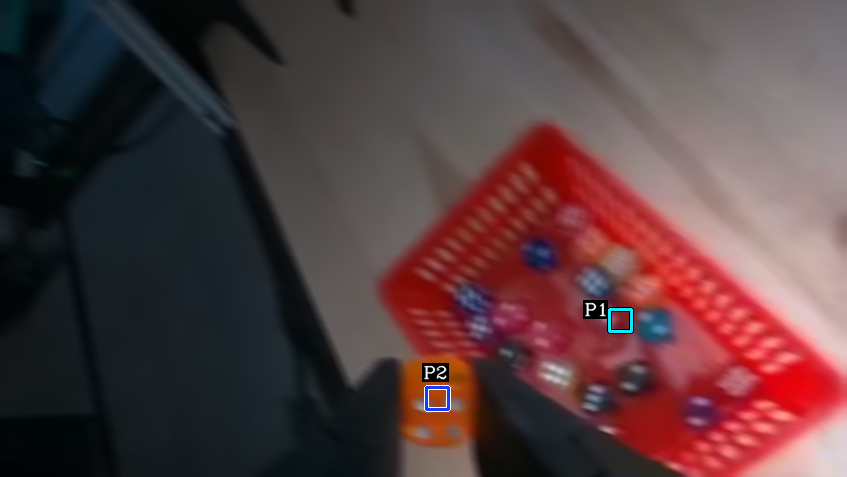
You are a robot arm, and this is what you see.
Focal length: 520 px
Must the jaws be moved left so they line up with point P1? No
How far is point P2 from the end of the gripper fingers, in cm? 1.3
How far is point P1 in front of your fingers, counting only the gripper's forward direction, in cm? 12.6
